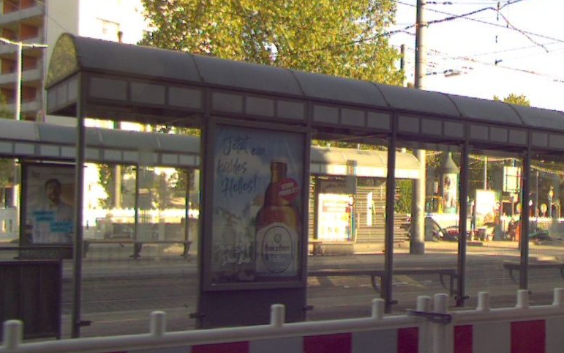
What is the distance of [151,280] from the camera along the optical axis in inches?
574

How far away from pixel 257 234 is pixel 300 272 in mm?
696

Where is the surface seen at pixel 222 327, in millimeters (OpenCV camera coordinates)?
(-650, 1607, 8148)

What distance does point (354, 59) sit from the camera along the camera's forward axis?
40.0m

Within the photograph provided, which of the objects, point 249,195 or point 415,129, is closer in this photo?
point 249,195

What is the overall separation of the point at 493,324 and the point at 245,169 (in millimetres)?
3485

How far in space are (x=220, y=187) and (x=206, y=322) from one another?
57.3 inches

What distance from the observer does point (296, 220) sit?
8.78 m

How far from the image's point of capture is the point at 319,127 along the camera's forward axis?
10.9 m

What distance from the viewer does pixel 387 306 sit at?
948 cm

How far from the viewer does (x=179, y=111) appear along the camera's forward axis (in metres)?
8.77

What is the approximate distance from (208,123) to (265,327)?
7.49 feet

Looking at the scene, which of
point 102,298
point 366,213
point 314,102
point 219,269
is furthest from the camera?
point 366,213

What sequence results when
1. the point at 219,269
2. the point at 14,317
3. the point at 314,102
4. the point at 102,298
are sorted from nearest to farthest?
the point at 14,317 → the point at 219,269 → the point at 314,102 → the point at 102,298

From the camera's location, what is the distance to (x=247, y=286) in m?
8.45

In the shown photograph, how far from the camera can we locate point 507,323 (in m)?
8.61

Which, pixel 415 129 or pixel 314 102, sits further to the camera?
pixel 415 129

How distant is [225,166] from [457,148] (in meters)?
3.56

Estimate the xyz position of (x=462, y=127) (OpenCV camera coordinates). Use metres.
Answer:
(2.59, -0.68, 10.10)

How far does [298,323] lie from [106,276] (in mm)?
7828

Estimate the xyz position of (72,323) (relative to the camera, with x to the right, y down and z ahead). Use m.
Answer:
(-2.09, 1.43, 7.63)

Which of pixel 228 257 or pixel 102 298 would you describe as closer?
pixel 228 257

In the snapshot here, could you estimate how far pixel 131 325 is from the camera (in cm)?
812
